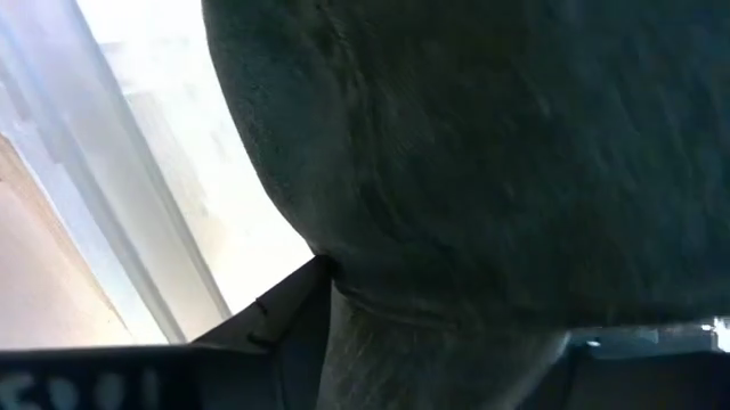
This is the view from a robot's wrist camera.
The real-world distance between the point at (138, 243) and the point at (387, 305) is approximately 170 mm.
Comparing how far the point at (387, 305) and the point at (86, 134) are from the camera, the nearer is the point at (387, 305).
Judging by eye, the point at (35, 24) is 168 mm from the camera.
Seen from the camera, the point at (61, 78) lies at a depth of 175 mm.
